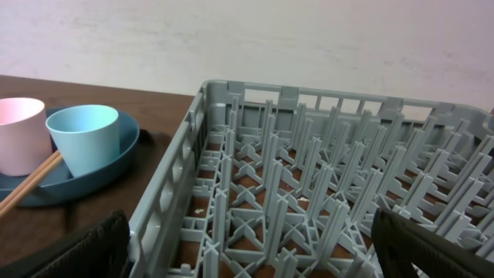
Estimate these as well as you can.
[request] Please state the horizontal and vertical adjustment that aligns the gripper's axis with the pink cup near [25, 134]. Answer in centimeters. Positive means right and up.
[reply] (-25.8, -4.6)
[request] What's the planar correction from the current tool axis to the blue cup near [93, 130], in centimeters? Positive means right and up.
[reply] (-16.9, -3.7)
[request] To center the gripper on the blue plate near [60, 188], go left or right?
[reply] left
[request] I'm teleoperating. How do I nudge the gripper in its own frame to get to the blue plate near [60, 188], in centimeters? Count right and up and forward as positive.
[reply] (-19.8, -8.8, 14.5)
